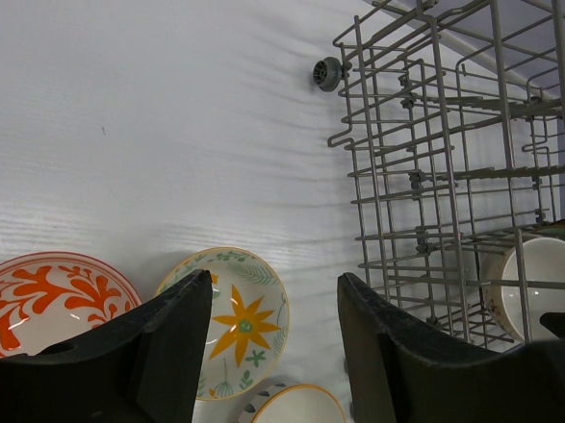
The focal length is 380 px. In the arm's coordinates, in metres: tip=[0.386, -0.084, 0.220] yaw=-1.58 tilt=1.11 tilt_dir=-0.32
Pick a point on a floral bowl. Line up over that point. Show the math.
Floral bowl: at (250, 314)
Where the gripper would land: (157, 283)
Offset right in the image ≈ 0.081 m
Offset up in the image ≈ -0.029 m
Image right, in the arm's axes = (cos(yaw), sin(yaw)) = (cos(-1.58), sin(-1.58)) = (-0.009, -1.000)
Image up, in the arm's axes = (-sin(yaw), cos(yaw)) = (1.000, -0.009)
Move = offset right × image right + offset up × image up = 0.081 × (-0.009, -1.000) + (-0.029) × (1.000, -0.009) = (-0.030, -0.081) m
Goal = tip + move = (0.386, -0.084) + (-0.030, -0.081) = (0.356, -0.165) m
Distance to move = √((-0.030)² + (-0.081)²) = 0.086 m
Lined up to begin with (within 0.02 m)? 0.086 ≥ 0.02, so no
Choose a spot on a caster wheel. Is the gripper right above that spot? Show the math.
Caster wheel: at (327, 71)
Where the gripper would land: (157, 283)
Offset right in the image ≈ 0.155 m
Offset up in the image ≈ 0.222 m
Image right, in the arm's axes = (cos(yaw), sin(yaw)) = (cos(-1.58), sin(-1.58)) = (-0.009, -1.000)
Image up, in the arm's axes = (-sin(yaw), cos(yaw)) = (1.000, -0.009)
Move = offset right × image right + offset up × image up = 0.155 × (-0.009, -1.000) + 0.222 × (1.000, -0.009) = (0.221, -0.157) m
Goal = tip + move = (0.386, -0.084) + (0.221, -0.157) = (0.607, -0.241) m
Distance to move = √(0.221² + (-0.157)²) = 0.271 m
Lined up (within 0.02 m)? 0.271 ≥ 0.02, so no
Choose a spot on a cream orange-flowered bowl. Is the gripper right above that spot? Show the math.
Cream orange-flowered bowl: at (40, 298)
Where the gripper would land: (157, 283)
Offset right in the image ≈ -0.084 m
Offset up in the image ≈ -0.011 m
Image right, in the arm's axes = (cos(yaw), sin(yaw)) = (cos(-1.58), sin(-1.58)) = (-0.009, -1.000)
Image up, in the arm's axes = (-sin(yaw), cos(yaw)) = (1.000, -0.009)
Move = offset right × image right + offset up × image up = -0.084 × (-0.009, -1.000) + (-0.011) × (1.000, -0.009) = (-0.010, 0.084) m
Goal = tip + move = (0.386, -0.084) + (-0.010, 0.084) = (0.376, 0.000) m
Distance to move = √((-0.010)² + 0.084²) = 0.085 m
Lined up (within 0.02 m)? 0.085 ≥ 0.02, so no
